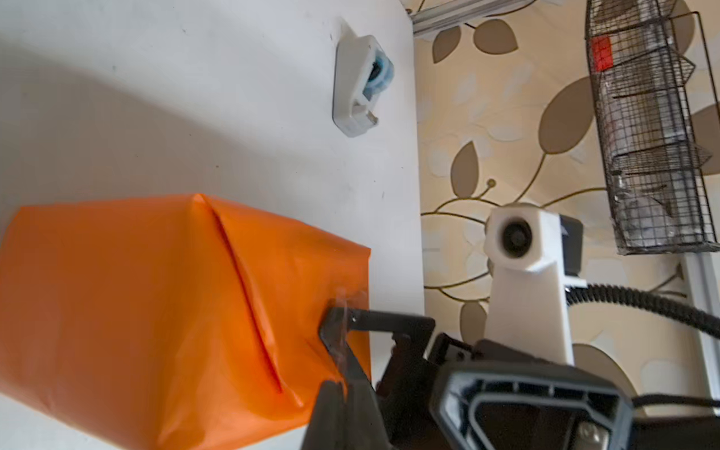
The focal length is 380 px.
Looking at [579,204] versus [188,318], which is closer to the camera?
[188,318]

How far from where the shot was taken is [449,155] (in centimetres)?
79.0

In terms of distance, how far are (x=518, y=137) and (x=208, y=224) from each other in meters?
0.714

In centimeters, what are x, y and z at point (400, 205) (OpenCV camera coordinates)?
(6.6, -3.3, 64.3)

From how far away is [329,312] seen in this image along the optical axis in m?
0.186

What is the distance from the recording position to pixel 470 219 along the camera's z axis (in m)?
0.759

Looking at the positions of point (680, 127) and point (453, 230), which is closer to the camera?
point (680, 127)

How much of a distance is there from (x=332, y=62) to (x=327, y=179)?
0.150m

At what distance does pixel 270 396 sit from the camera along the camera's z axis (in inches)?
5.54

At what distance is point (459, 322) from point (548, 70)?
0.477 m

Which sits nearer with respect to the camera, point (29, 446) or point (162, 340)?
point (162, 340)

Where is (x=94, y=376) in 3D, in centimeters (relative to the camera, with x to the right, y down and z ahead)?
(-8.9, 4.7, 12.9)

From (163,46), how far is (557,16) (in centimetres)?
73.2

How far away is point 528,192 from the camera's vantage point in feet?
2.334

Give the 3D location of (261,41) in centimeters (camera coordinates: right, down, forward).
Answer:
(-9.7, -16.9, 35.7)

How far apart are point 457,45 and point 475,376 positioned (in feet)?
2.614

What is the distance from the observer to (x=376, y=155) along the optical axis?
57.2 cm

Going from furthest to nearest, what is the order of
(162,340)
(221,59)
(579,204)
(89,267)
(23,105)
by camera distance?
(579,204), (221,59), (23,105), (89,267), (162,340)

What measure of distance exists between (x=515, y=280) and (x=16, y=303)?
24.1 centimetres

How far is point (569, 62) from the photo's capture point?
694 millimetres

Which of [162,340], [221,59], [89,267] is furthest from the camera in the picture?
[221,59]

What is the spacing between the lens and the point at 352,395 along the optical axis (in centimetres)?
9.0

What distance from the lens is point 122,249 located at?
13.6cm
